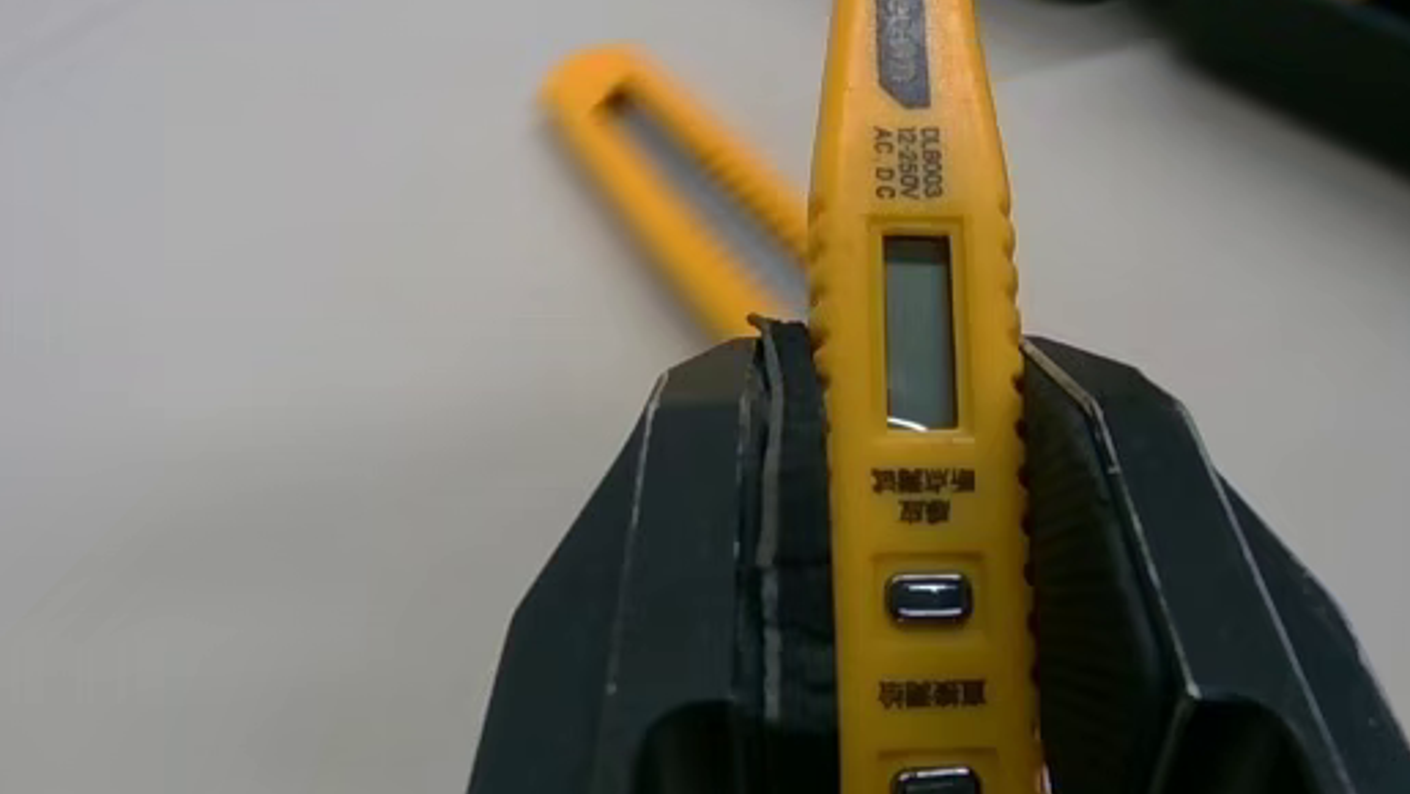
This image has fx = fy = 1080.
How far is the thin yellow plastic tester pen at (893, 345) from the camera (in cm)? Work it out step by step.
Physical size ≈ 1.5 cm
Edge pixels: (818, 350), (1017, 339)
Apparent size = sqrt((1017 - 818)^2 + (350 - 339)^2) = 199 px
Depth = focal length * physical size / apparent size = 1080 * 1.5 / 199 = 8.1 cm
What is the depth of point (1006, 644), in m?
0.07
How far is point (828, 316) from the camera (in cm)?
8.3
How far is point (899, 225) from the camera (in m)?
0.09
